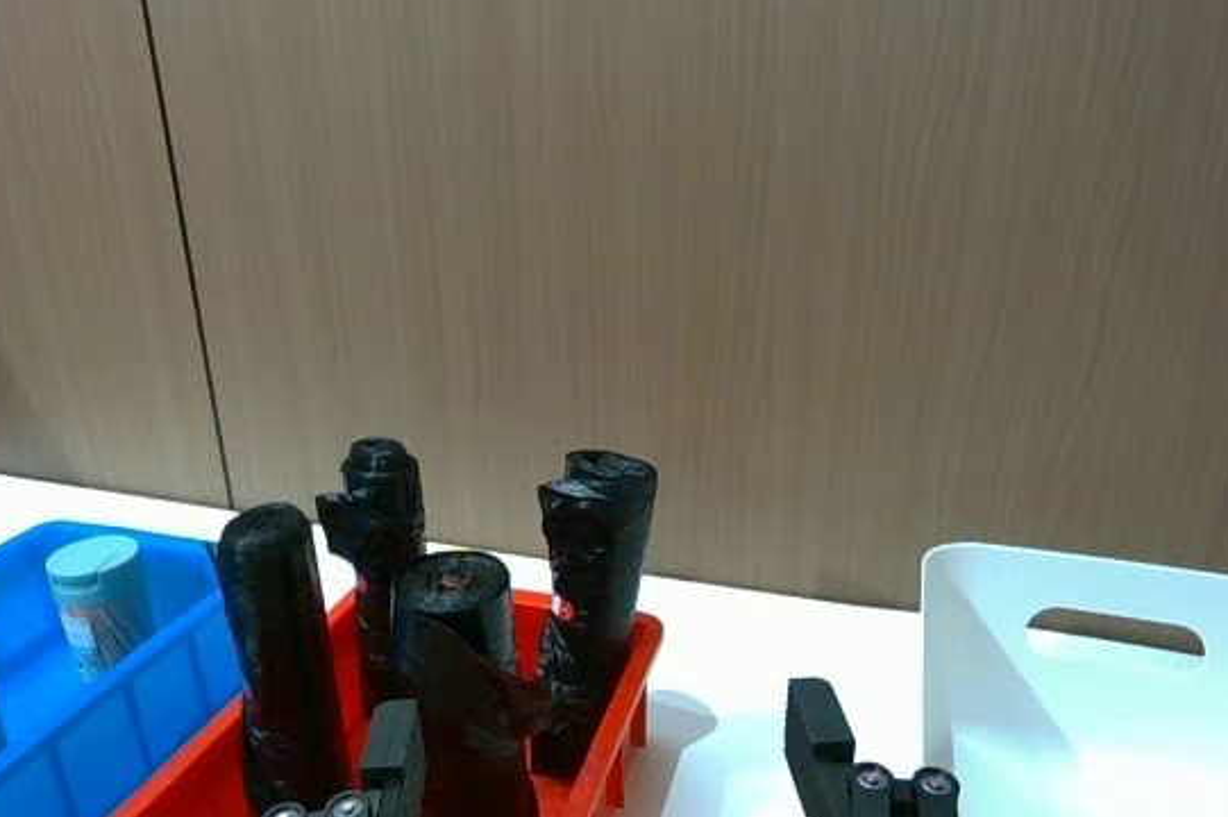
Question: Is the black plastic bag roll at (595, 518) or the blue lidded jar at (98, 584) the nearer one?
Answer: The black plastic bag roll.

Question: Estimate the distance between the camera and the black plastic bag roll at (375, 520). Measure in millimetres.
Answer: 450 mm.

